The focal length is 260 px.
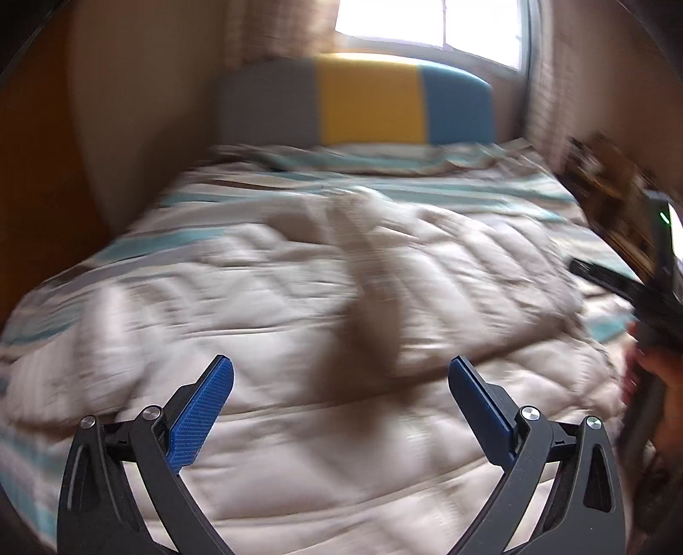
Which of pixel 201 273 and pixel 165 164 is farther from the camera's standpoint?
pixel 165 164

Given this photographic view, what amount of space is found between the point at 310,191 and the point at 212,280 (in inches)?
16.17

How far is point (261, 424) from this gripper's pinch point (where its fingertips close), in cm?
9.8

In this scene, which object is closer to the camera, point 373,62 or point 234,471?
point 234,471

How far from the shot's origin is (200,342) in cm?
22.2

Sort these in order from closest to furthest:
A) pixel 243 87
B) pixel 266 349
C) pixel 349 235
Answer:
pixel 266 349 < pixel 349 235 < pixel 243 87

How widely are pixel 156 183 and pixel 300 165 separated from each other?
93.0 cm

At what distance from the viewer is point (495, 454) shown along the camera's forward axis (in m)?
0.060

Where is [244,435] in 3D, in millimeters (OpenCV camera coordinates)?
(-72, 108, 157)

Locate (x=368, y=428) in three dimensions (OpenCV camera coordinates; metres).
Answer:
(0.017, 0.103, 0.169)

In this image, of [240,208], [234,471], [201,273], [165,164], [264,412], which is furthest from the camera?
[165,164]

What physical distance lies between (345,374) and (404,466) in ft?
0.293

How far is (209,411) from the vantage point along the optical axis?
0.269ft

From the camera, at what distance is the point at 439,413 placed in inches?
6.83

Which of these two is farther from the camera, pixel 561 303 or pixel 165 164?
pixel 165 164

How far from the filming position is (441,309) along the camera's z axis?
0.246 m

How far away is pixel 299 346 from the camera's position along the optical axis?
0.227 metres

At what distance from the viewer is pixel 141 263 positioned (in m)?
0.371

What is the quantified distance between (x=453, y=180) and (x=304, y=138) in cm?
51.0

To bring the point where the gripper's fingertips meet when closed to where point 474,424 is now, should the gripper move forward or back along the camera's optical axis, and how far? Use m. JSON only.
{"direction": "back", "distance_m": 0.053}

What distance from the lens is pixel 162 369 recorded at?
0.634ft

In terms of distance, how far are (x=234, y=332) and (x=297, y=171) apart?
670mm

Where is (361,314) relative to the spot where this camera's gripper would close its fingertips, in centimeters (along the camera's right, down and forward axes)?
(1.8, -0.6, 12.6)

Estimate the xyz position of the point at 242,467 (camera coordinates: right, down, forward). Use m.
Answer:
(-0.068, 0.123, 0.137)

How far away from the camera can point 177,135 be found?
36.51 inches

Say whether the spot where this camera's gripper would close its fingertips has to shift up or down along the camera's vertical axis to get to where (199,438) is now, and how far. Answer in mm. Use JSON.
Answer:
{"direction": "down", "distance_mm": 20}

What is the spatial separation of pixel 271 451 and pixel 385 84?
102.6 cm
